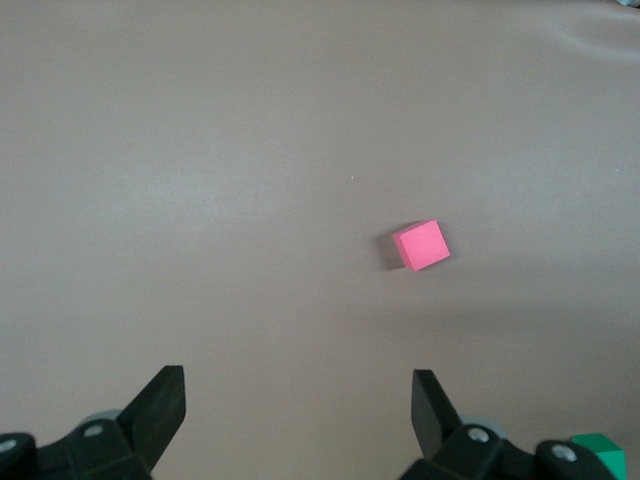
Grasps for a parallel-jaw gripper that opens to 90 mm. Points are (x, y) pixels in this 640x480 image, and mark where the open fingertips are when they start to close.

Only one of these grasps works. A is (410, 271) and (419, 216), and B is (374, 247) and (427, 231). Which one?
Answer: A

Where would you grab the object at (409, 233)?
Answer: [[403, 222], [428, 268]]

